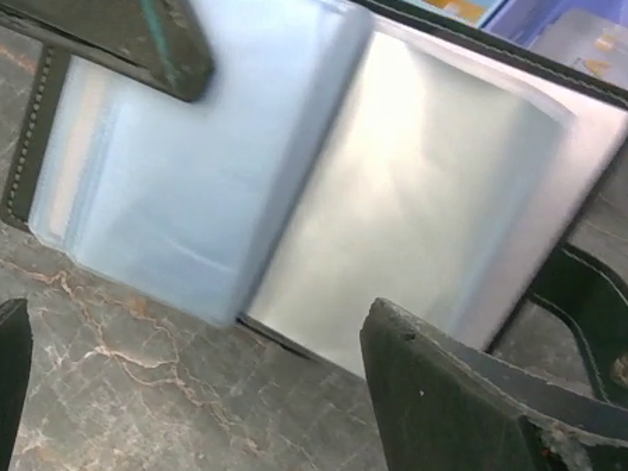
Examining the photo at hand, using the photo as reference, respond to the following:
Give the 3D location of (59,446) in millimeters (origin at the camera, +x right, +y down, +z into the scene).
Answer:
(-114, 96, 255)

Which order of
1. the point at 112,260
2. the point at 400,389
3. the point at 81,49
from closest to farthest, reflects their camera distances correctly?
the point at 400,389 < the point at 81,49 < the point at 112,260

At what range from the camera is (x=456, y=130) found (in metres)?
0.160

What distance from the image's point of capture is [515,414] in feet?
0.278

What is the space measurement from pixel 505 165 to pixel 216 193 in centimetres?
7.3

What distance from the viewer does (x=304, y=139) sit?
0.162 meters

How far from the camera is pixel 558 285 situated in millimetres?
186

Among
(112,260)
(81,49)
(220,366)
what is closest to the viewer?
(81,49)

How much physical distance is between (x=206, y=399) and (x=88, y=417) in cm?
5.5

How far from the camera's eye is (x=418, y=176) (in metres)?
0.164

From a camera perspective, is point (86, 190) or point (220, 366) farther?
point (220, 366)

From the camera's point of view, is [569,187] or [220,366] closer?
[569,187]

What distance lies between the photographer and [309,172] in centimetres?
16.8

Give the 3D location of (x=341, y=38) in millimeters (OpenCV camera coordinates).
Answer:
(6, -49, 155)

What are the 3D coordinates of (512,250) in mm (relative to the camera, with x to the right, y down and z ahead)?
(49, 4, 165)

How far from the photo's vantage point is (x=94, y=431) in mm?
259

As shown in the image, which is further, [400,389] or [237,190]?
[237,190]

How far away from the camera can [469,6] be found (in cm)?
37.4

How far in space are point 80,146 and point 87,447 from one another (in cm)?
15.5

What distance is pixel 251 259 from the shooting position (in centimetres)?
17.1

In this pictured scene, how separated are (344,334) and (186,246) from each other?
0.052m

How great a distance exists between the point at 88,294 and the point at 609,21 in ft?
1.038

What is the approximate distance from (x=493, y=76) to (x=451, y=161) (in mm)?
22
